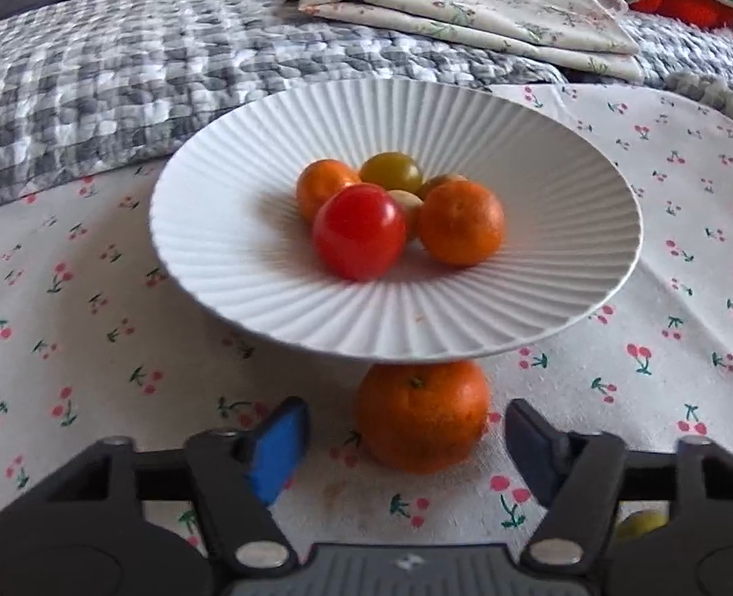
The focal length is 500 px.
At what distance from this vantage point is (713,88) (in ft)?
1.102

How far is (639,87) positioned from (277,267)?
0.352 metres

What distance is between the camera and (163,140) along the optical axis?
0.281m

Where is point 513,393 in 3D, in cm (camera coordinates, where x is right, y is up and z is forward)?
(5.4, -3.6, 17.7)

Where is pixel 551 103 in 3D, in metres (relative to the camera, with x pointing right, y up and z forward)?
(0.133, 0.142, 0.326)

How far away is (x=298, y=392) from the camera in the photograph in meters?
0.176

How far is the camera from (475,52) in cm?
35.1

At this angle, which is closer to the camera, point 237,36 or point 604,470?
point 604,470

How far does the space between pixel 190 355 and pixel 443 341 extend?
0.323ft

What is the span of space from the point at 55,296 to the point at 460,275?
0.626ft

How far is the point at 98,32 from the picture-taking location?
325 millimetres

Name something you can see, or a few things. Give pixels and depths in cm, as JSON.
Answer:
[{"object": "red tomato", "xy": [359, 232], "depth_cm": 18.9}, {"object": "white ribbed bowl", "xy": [255, 301], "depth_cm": 16.7}, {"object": "loose mandarin", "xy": [422, 415], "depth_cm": 14.0}, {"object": "greenish tomato", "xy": [391, 170], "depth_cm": 23.6}, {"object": "grey checked quilt", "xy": [46, 94], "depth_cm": 26.7}]

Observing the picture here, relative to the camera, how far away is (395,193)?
220mm

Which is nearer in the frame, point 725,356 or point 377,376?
point 377,376

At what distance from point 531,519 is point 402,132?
214 mm

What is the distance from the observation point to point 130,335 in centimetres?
19.2

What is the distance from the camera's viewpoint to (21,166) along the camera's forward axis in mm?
256

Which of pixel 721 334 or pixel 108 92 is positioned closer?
pixel 721 334
